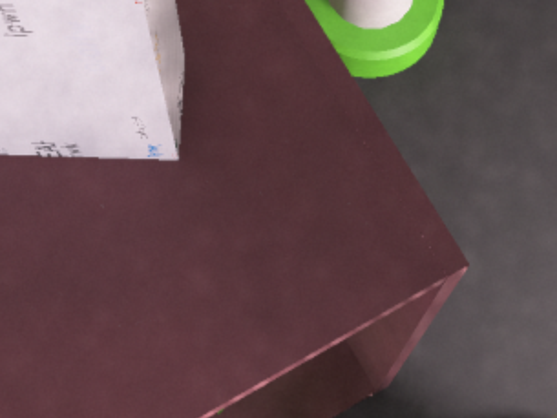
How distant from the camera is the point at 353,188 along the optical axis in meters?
0.40

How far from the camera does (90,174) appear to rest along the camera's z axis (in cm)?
39.9

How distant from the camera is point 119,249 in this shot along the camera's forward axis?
39.0cm

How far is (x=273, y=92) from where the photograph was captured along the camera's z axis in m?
0.41

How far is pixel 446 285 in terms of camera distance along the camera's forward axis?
0.41 metres
